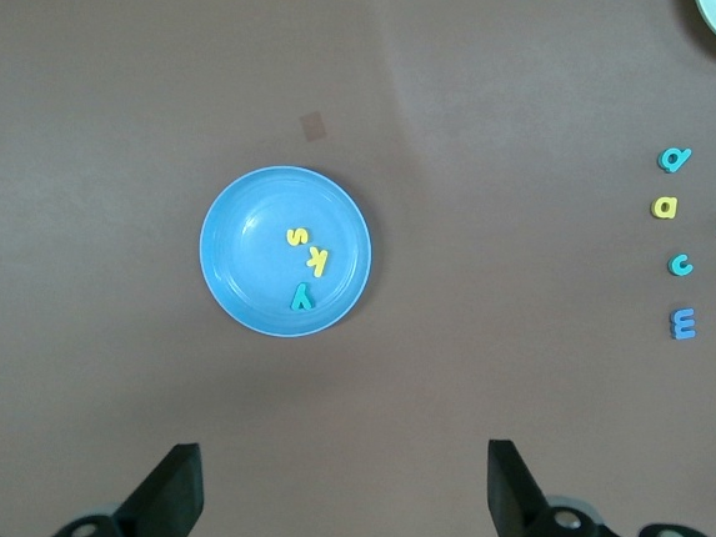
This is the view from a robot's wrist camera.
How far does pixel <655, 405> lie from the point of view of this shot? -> 58.7 centimetres, roughly.
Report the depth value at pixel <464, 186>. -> About 56.0 centimetres from the camera.
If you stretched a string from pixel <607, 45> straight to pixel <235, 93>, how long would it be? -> Straight line: 42.4 centimetres.
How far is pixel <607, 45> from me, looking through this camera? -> The depth is 52.7 centimetres.
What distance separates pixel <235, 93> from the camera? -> I'd say 55.9 centimetres.
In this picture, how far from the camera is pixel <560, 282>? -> Depth: 57.1 centimetres.
